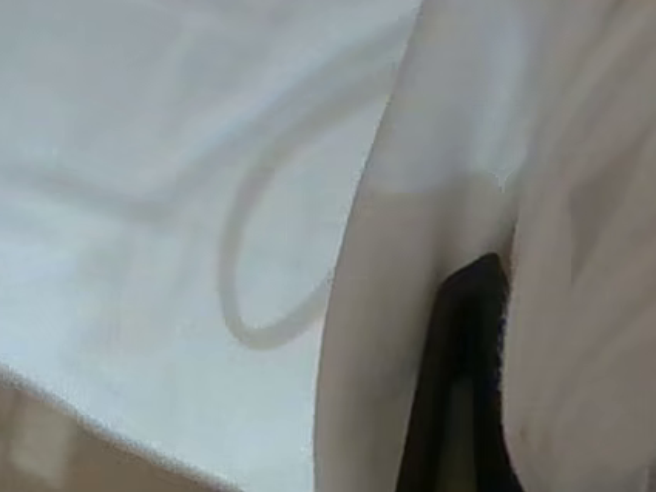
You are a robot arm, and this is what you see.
What is the direct line distance between the point at (133, 102) and the point at (25, 441) (centimetres)? Roughly is fine. Write numbers in words.

Ninety-four centimetres

depth check: the point at (230, 111) vs the point at (25, 441), which is farther

The point at (25, 441)

Camera distance of the point at (133, 102) (centimetres)? Roughly is fine. Write numbers in words.

Thirty-two centimetres

Which one is deeper in the image, the point at (10, 121) or the point at (209, 267)?

The point at (10, 121)

What is the true 3D distance from the point at (170, 84) to the point at (10, 121) (centimetres)? Roughly is fine. Write numbers in words.

Seven centimetres

How far is the point at (170, 84) from where the picture was taken (centimetres)? Roughly is fine. Write numbers in words.

Thirty-one centimetres

